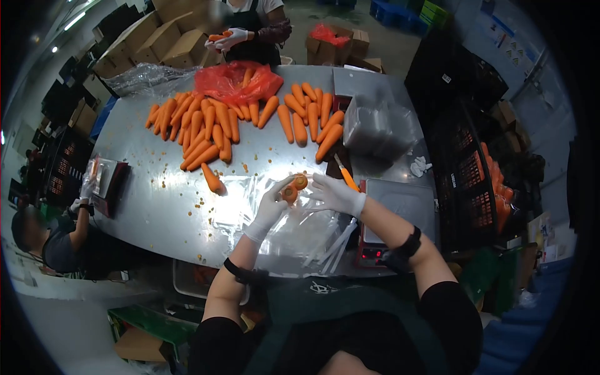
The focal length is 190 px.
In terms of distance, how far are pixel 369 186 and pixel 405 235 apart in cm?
29.1

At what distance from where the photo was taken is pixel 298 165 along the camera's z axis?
0.765 meters

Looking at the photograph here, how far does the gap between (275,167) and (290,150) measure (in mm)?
105

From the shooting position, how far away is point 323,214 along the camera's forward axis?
27.22 inches

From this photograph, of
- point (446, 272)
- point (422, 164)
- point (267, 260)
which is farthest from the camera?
point (422, 164)

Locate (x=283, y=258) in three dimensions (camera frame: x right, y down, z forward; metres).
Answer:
(-0.020, 0.258, 0.637)

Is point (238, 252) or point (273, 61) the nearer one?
point (238, 252)

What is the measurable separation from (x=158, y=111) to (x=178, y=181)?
0.519m

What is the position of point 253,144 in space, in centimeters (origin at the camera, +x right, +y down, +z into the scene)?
(-15.5, -17.4, 81.2)

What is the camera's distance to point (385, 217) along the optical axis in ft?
1.188

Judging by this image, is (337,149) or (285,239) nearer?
(285,239)

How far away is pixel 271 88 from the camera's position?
85.8 centimetres

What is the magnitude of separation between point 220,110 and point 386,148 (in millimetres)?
744

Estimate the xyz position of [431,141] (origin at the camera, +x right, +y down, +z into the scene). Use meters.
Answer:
(0.829, -0.257, 0.879)

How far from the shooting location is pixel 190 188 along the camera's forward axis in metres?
0.757

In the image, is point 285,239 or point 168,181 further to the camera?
point 168,181

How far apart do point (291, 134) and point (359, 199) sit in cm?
49.7

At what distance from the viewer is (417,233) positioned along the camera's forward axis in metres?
0.339

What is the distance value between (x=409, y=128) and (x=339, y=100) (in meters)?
0.336

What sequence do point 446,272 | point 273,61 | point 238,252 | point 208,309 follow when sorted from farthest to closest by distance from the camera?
point 273,61, point 238,252, point 208,309, point 446,272

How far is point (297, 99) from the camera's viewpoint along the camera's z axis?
0.818 m

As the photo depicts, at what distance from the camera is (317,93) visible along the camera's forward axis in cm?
84.7

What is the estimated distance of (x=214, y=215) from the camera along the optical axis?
0.709 meters
